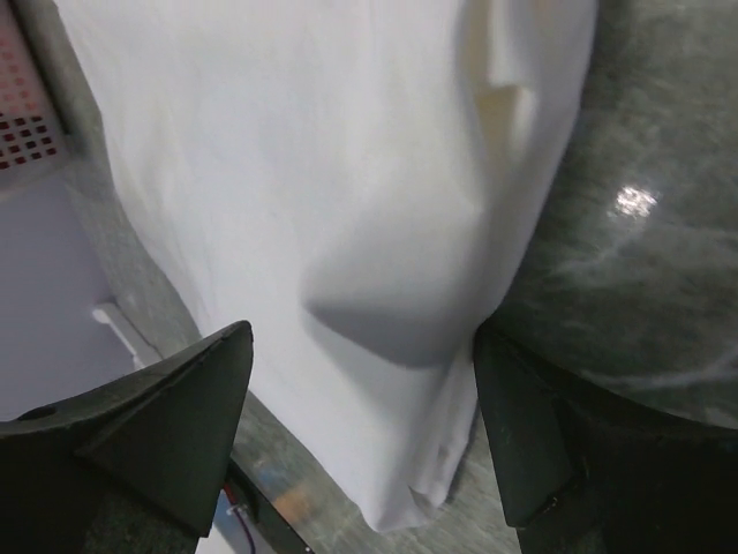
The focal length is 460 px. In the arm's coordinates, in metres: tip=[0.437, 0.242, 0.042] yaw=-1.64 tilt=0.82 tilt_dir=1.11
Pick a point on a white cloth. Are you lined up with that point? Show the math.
White cloth: at (334, 166)
Where the gripper would land if lowered vertically: (361, 331)
Offset right in the image ≈ -0.012 m
Offset up in the image ≈ 0.052 m
Image right, in the arm's axes = (cos(yaw), sin(yaw)) = (cos(-1.64), sin(-1.64)) = (-0.069, -0.998)
Image up, in the arm's axes = (-sin(yaw), cos(yaw)) = (0.998, -0.069)
Move = offset right · image right + offset up · image up = -0.012 · (-0.069, -0.998) + 0.052 · (0.998, -0.069) = (0.053, 0.008) m
New position = tip + move = (0.437, 0.242) + (0.053, 0.008) = (0.490, 0.250) m
Length of the move = √(0.053² + 0.008²) = 0.054 m
Lined up (within 0.02 m)? 0.054 ≥ 0.02, so no
